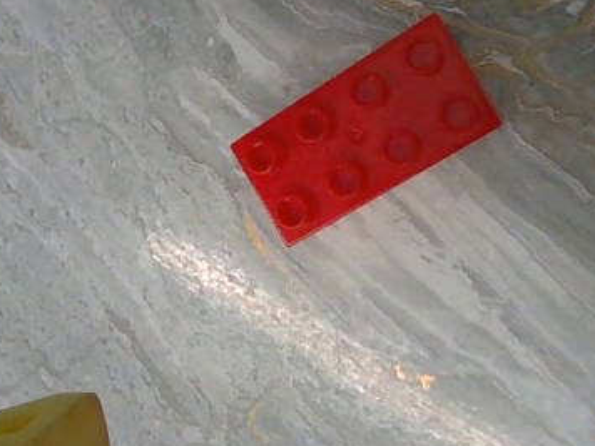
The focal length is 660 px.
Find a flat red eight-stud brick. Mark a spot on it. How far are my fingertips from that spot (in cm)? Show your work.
Where the fingertips would meet: pixel (359, 421), depth ~ 9.3 cm
Flat red eight-stud brick: pixel (366, 126), depth ~ 16.2 cm
Ahead = object depth - fingertip depth = 16.2 - 9.3 = 6.9 cm
Right of the fingertips ~ 0.3 cm
Down from the fingertips ~ -4.7 cm
Distance = sqrt(ahead**2 + right**2 + down**2) = sqrt(6.9**2 + 0.3**2 + (-4.7)**2) = 8.4 cm
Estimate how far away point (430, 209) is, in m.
0.180
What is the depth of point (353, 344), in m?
0.190
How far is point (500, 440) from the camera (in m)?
0.181
